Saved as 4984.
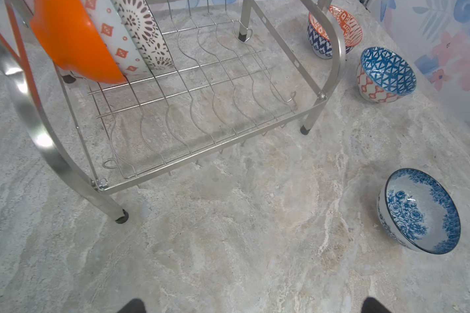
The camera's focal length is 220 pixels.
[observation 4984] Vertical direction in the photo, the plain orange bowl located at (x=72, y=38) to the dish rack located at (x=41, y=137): down.
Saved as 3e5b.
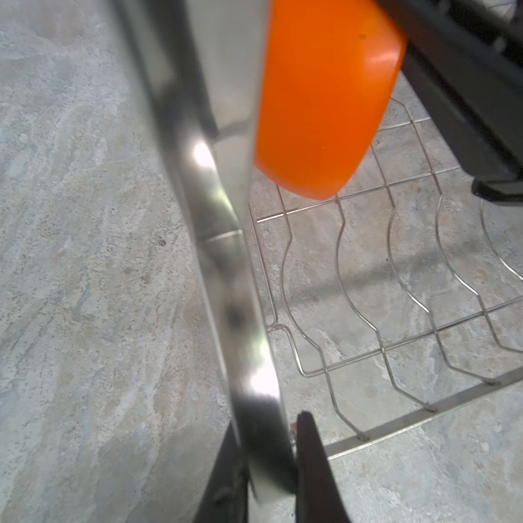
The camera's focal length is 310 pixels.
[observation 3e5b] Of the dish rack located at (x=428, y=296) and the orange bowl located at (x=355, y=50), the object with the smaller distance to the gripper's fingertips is the orange bowl.
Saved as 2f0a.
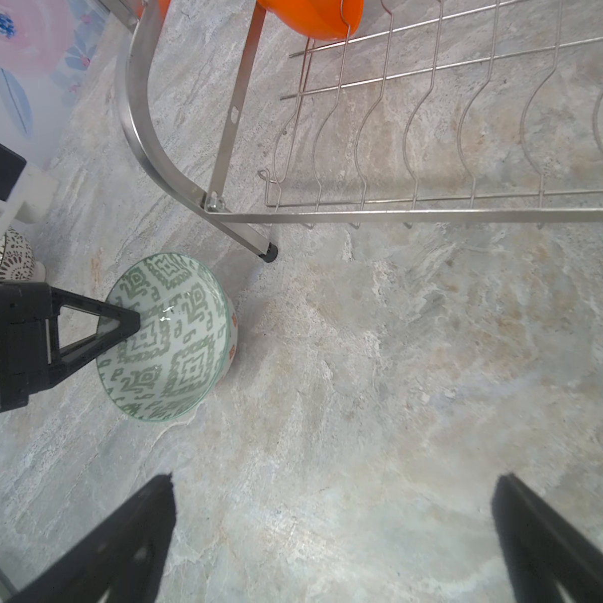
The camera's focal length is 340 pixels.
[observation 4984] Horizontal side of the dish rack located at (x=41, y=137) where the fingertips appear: right
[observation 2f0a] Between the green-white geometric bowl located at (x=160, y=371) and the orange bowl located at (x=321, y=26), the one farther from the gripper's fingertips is the orange bowl.
